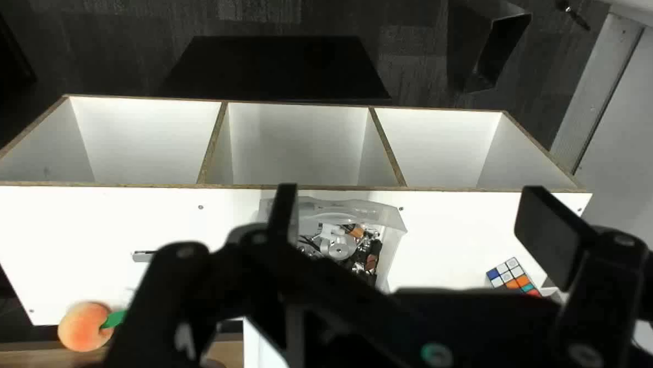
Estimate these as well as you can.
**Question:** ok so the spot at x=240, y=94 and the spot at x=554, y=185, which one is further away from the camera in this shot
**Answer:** The spot at x=240, y=94.

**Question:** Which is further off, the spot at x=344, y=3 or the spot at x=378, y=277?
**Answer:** The spot at x=344, y=3.

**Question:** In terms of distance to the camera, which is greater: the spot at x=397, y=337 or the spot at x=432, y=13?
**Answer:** The spot at x=432, y=13.

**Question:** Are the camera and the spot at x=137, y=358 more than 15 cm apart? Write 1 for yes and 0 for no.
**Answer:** 0

